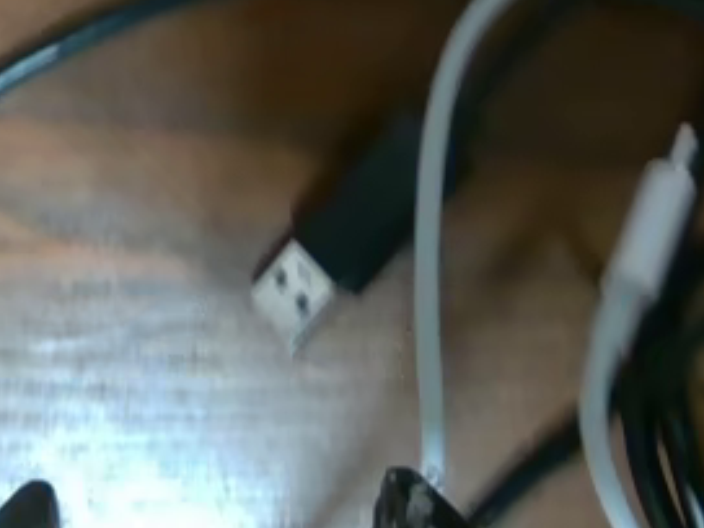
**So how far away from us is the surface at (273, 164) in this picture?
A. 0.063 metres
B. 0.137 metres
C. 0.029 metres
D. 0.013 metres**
B

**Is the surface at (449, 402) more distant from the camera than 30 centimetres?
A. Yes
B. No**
B

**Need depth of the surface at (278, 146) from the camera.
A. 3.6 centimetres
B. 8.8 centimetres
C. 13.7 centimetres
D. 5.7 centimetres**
C

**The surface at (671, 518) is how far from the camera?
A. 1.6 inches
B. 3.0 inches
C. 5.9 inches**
C

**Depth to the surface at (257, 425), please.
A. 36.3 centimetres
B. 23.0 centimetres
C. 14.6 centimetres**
C

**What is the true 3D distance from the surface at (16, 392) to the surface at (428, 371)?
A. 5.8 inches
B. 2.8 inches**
B

